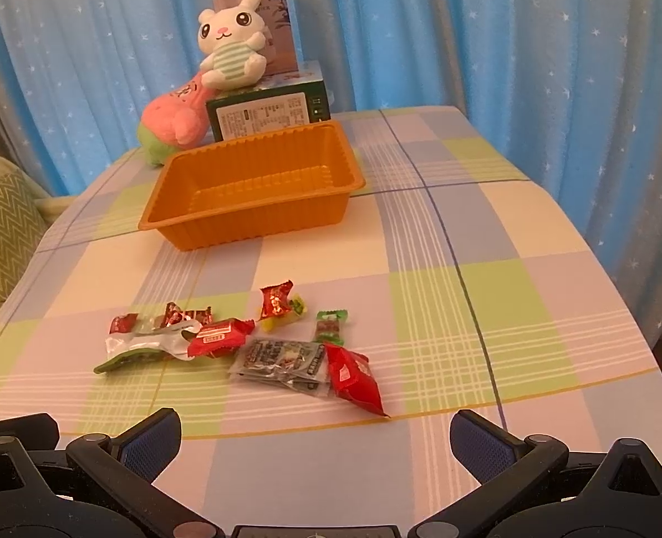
What is the depth value of the spot at column 136, row 19 (m)? Format: JSON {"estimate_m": 0.877}
What is the depth value of the white bunny plush at column 234, row 38 (m)? Format: JSON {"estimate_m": 0.622}
What is the depth value of the red packet at column 220, row 337 (m)? Format: JSON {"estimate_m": 0.333}
What is the depth value of the green box at column 266, row 113 (m)? Format: JSON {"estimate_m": 0.664}
What is the depth value of the spot at column 143, row 104 (m)? Format: JSON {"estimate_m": 1.067}
What is the depth value of the white-green pouch at column 145, row 348 (m)? Format: JSON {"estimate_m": 0.354}
how far the white bunny plush at column 234, row 38 from the pink-green plush at column 175, row 121
(in m) Format: JSON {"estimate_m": 0.194}
